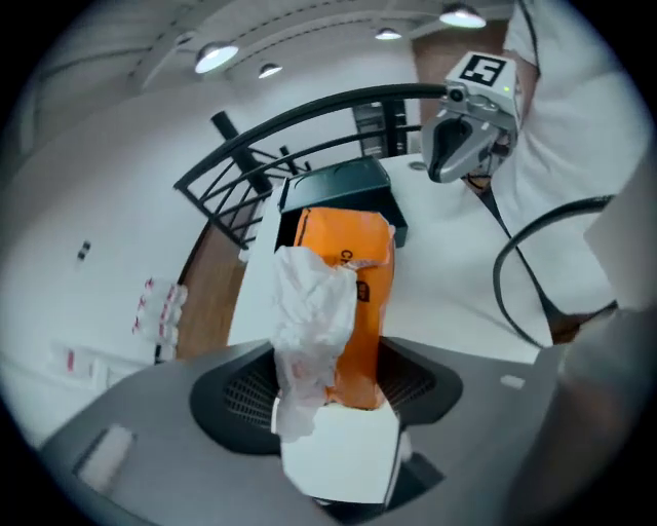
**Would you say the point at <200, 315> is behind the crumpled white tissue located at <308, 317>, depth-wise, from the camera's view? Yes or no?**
Yes.

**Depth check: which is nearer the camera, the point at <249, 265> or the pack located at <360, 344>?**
The pack located at <360, 344>.

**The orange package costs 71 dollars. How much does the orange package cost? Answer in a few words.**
71 dollars

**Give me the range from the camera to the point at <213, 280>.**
Approx. 1632 mm.

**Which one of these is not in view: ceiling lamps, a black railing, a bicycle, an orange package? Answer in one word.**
Bicycle

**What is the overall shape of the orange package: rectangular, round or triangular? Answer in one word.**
Rectangular

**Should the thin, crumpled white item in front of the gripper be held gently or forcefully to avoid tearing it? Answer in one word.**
Gently

